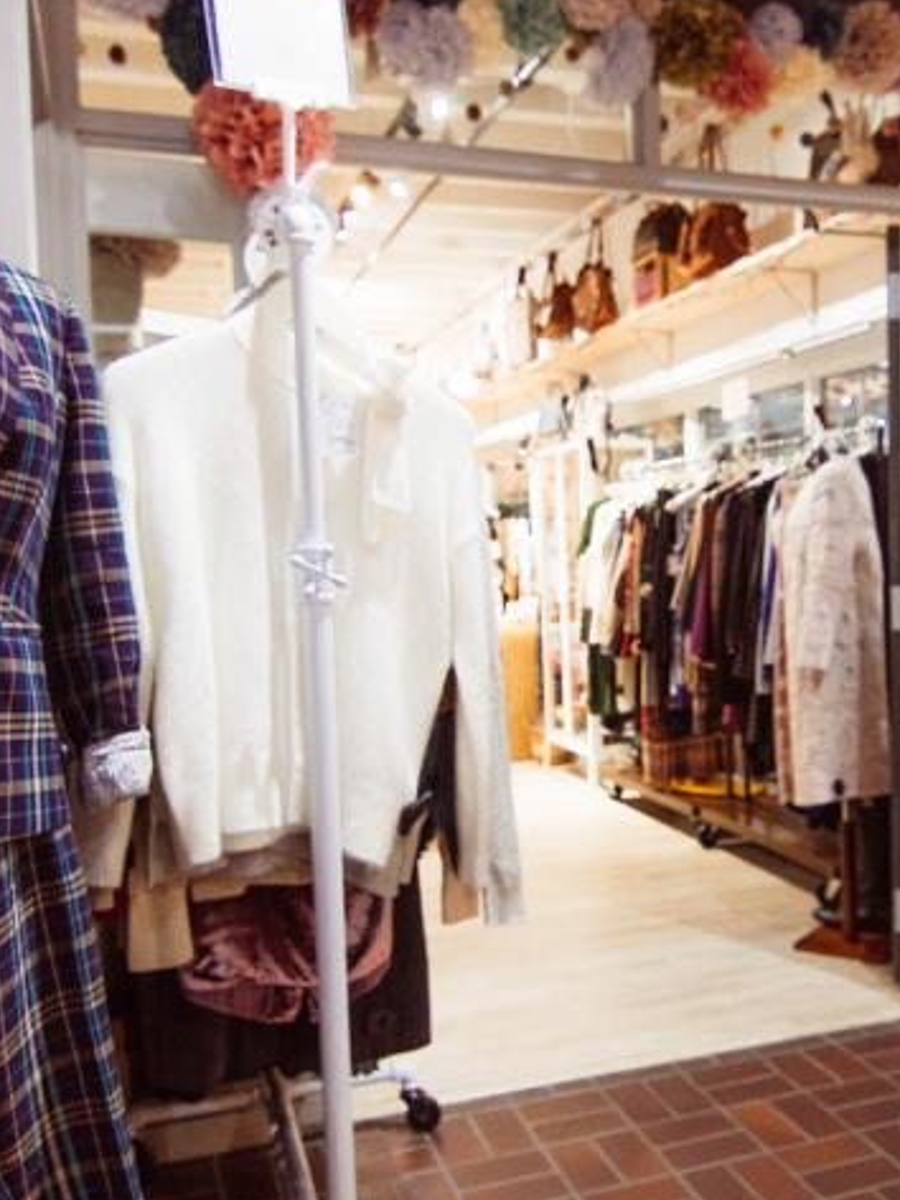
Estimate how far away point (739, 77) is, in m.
3.166
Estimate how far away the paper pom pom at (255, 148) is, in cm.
263.1
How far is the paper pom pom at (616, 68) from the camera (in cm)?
307.0
